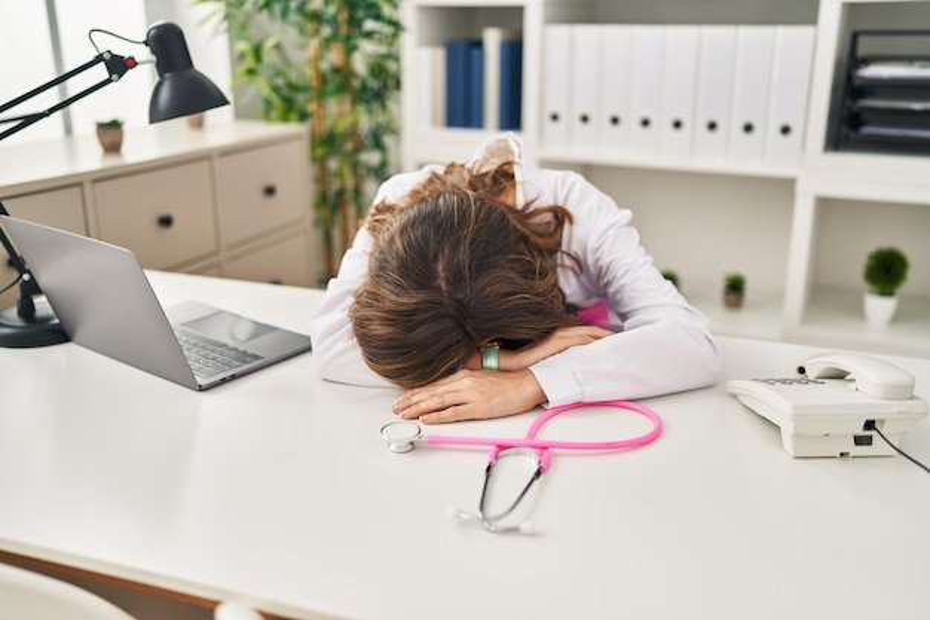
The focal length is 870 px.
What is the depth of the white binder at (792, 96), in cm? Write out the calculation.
Endpoints: (796, 26), (783, 165)
Real size: about 36.9 cm
Size in pixels = sqrt((796 - 783)^2 + (165 - 26)^2) = 140 px
Distance from the camera = focal length * real size / size in pixels = 870 * 36.9 / 140 = 229.3 cm
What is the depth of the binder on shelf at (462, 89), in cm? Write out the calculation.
Endpoints: (465, 39), (465, 128)
Real size: about 27.8 cm
Size in pixels = 128 - 39 = 89 px
Distance from the camera = focal length * real size / size in pixels = 870 * 27.8 / 89 = 271.8 cm
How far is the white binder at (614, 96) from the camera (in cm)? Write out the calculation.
Endpoints: (617, 26), (612, 150)
Real size: about 35.9 cm
Size in pixels = sqrt((617 - 612)^2 + (150 - 26)^2) = 124 px
Distance from the camera = focal length * real size / size in pixels = 870 * 35.9 / 124 = 251.9 cm
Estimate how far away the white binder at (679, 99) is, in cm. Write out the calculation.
Endpoints: (683, 26), (675, 158)
Real size: about 36.8 cm
Size in pixels = sqrt((683 - 675)^2 + (158 - 26)^2) = 132 px
Distance from the camera = focal length * real size / size in pixels = 870 * 36.8 / 132 = 242.5 cm
